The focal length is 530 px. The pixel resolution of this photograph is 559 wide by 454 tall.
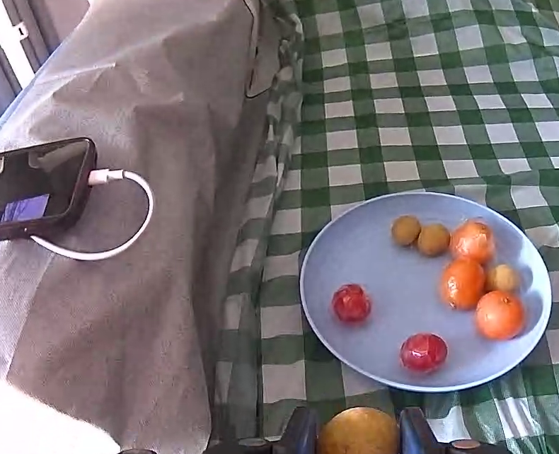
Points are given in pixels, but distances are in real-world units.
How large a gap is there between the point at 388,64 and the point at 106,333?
1.707 feet

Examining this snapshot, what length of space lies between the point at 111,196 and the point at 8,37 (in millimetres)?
616

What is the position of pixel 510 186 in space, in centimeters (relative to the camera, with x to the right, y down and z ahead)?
(22.7, -4.5, 48.7)

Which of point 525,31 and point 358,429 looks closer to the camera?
point 358,429

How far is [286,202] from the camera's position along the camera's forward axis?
0.515 meters

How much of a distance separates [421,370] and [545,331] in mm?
114

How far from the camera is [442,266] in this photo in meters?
0.423

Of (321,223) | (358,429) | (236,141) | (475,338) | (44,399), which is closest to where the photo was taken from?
(358,429)

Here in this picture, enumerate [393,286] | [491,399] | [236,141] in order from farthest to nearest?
[236,141] > [393,286] > [491,399]

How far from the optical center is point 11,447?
0.271 metres

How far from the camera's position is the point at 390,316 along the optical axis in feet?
1.307

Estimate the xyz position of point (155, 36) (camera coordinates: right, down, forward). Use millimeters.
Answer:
(-122, -183, 474)

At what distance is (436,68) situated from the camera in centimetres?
64.6

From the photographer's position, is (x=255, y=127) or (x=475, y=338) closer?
(x=475, y=338)

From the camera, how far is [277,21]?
0.672 metres

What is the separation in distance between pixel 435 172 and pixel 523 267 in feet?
0.512

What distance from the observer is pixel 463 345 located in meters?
0.368

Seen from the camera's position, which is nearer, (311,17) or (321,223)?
(321,223)

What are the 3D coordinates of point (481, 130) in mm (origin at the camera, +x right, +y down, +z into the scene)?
(223, -113, 556)

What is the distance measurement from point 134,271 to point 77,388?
3.16 inches

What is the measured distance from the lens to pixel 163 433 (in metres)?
0.292

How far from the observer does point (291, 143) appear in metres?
0.564

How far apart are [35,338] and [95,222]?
83 millimetres
